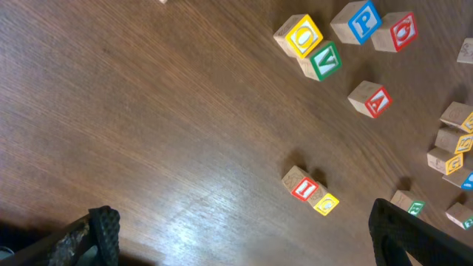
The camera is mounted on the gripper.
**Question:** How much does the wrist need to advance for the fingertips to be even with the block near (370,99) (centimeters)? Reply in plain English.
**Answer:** The forward offset of the block near (370,99) from the gripper's fingertips along the gripper's pointing direction is 19.8cm.

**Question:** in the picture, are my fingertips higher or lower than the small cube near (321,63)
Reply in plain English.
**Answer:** The fingertips are lower in the picture.

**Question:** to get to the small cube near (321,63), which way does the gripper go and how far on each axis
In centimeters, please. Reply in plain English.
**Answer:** I can touch the small cube near (321,63) with my fingertips by moving 8.7cm to the right, 2.8cm up and 18.2cm forward.

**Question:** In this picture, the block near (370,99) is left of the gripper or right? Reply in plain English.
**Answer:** Relative to the gripper, the block near (370,99) is on the right.

